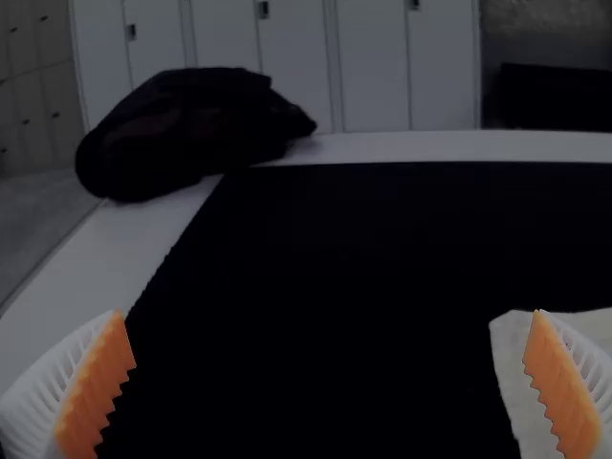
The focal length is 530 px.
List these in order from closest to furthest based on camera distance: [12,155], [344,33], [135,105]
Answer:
[135,105] → [344,33] → [12,155]

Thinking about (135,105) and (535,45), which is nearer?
(135,105)

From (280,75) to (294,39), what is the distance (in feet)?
0.90

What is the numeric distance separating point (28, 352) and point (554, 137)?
1.05 meters

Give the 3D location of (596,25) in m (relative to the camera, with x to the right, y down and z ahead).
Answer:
(2.206, -1.795, 3.540)

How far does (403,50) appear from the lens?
10.936 ft

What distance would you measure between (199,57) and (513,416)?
357.5cm

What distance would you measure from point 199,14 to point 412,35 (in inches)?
58.71

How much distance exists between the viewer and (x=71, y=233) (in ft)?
8.84

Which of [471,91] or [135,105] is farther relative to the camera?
[471,91]

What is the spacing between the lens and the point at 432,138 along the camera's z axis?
104.2 cm

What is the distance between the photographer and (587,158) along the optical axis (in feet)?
2.94

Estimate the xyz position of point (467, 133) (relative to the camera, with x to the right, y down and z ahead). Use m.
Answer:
(0.281, -0.222, 1.063)

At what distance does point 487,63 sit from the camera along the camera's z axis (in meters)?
3.82

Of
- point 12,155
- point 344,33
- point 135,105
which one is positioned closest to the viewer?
point 135,105

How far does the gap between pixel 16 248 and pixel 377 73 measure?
261.2cm

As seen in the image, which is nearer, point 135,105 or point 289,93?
point 135,105

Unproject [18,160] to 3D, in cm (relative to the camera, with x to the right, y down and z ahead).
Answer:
(-288.3, -72.1, 394.0)

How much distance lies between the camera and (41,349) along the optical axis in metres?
0.47

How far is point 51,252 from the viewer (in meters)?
2.49

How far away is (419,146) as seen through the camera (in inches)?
38.83

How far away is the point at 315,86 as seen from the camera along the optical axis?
3506mm

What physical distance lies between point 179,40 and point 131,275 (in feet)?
10.70
